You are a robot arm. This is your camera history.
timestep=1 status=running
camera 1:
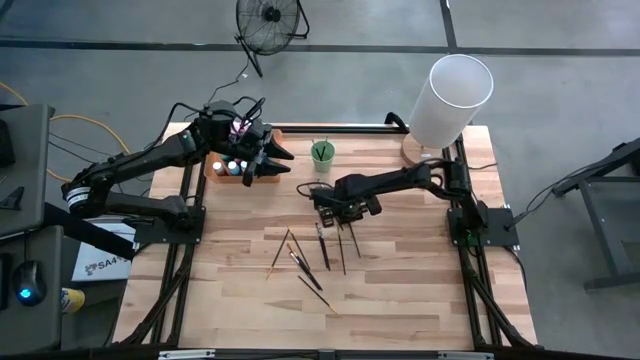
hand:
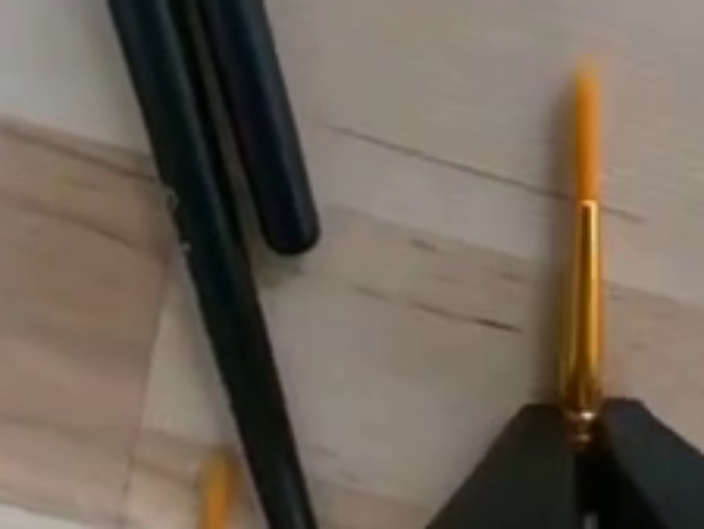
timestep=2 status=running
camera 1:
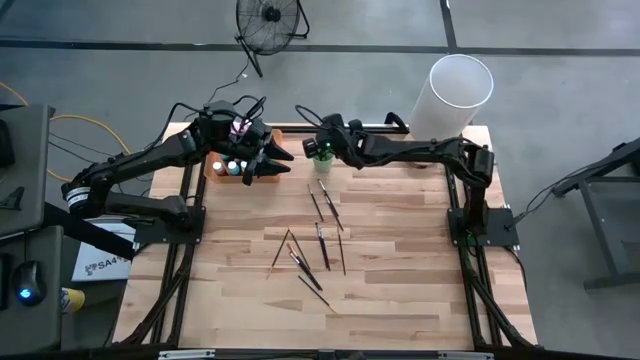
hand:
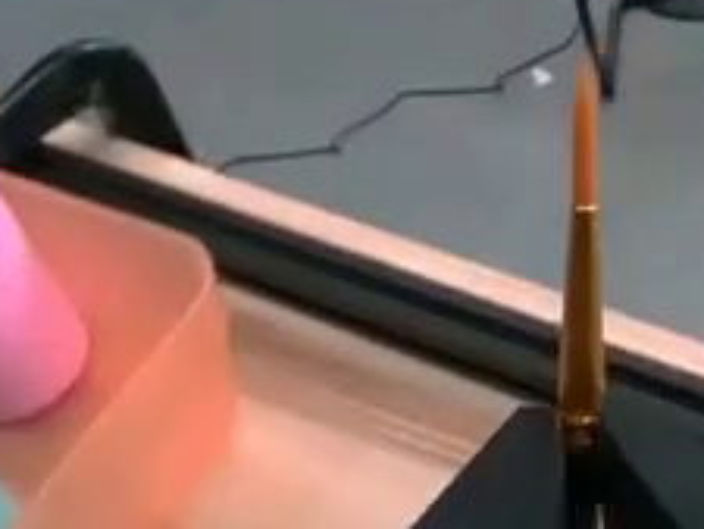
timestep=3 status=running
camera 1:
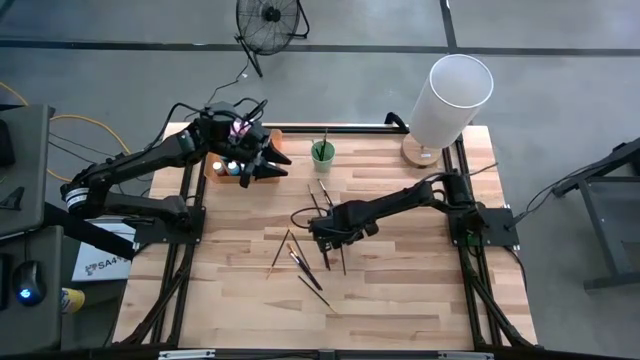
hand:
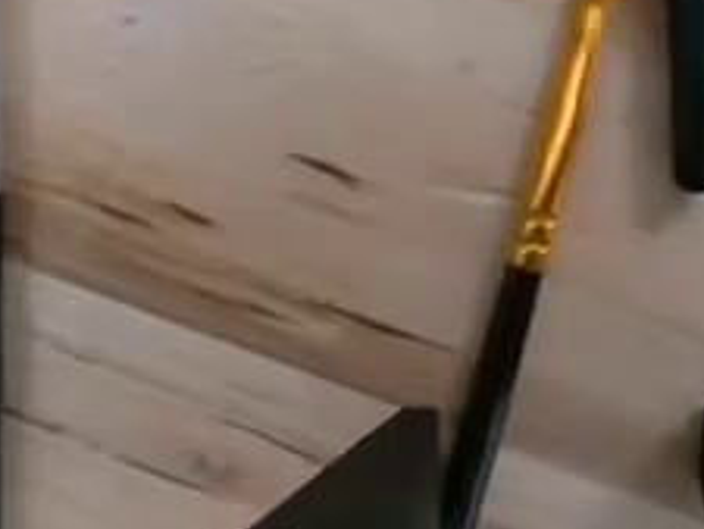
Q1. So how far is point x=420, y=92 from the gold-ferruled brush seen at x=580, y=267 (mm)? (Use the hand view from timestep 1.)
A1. 22

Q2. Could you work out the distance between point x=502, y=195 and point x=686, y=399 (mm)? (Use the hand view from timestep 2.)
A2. 1268

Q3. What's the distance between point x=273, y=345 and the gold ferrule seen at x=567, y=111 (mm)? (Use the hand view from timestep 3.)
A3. 38

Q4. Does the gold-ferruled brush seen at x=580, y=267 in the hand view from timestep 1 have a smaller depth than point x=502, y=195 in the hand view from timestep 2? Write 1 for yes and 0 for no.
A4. 1

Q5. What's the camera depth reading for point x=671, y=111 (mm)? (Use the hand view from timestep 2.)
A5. 1611

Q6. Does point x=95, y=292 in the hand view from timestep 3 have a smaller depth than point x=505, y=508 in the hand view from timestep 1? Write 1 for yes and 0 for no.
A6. 0

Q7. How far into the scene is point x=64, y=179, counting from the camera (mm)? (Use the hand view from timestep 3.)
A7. 102

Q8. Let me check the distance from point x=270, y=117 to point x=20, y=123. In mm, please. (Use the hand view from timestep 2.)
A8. 1365

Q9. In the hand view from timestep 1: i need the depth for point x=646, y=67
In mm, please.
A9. 85

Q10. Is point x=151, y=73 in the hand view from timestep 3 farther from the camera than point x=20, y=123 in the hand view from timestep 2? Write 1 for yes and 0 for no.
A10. 0

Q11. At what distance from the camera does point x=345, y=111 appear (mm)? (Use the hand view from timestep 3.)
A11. 96

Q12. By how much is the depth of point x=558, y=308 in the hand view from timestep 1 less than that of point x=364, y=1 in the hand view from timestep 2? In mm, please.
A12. 1830

